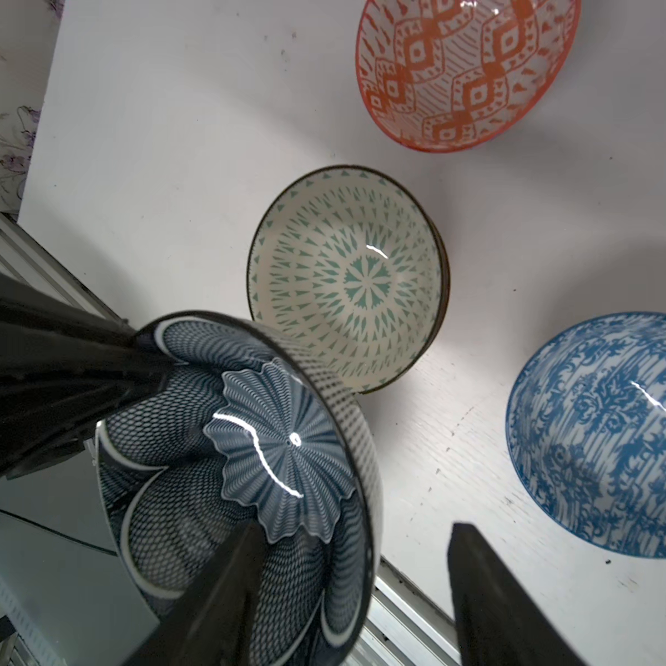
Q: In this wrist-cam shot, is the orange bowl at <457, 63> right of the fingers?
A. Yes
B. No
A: A.
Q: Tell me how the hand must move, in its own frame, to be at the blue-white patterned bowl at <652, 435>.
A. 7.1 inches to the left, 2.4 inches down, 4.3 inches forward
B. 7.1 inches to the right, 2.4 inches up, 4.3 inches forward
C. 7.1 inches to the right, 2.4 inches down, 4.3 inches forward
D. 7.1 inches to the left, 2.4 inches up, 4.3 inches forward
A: C.
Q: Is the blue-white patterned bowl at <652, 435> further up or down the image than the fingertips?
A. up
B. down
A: A.
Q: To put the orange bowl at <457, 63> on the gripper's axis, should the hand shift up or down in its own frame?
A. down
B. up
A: B.
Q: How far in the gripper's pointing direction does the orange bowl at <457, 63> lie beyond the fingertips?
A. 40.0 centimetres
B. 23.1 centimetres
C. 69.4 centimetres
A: B.
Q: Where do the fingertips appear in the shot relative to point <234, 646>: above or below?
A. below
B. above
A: B.
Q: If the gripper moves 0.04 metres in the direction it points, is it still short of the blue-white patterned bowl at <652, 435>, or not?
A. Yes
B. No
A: A.
